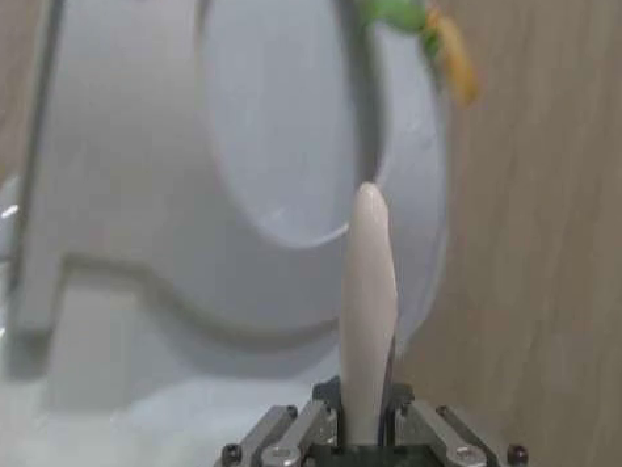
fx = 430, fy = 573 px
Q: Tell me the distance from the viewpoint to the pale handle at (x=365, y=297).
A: 6 inches
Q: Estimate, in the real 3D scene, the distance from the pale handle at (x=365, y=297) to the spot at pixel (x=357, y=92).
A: 14 inches
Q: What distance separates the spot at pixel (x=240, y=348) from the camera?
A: 16 inches
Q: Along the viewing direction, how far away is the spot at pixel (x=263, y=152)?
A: 17 inches
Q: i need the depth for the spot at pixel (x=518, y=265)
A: 27 inches
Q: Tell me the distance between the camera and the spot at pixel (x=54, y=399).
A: 12 inches
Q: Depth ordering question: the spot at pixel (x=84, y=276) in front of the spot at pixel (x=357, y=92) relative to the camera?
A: Yes
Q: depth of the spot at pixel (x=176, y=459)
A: 13 inches
